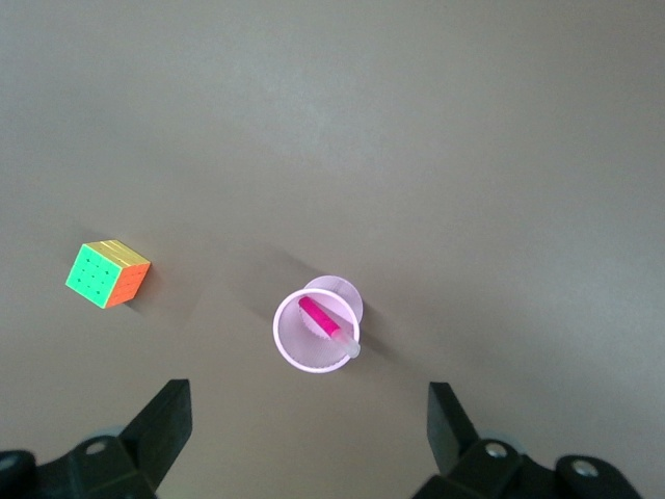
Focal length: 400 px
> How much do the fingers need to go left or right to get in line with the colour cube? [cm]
26.4cm left.
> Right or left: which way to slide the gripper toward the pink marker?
Right.
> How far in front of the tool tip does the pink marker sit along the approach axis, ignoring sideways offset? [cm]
24.7cm.
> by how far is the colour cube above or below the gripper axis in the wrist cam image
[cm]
0.9cm up.
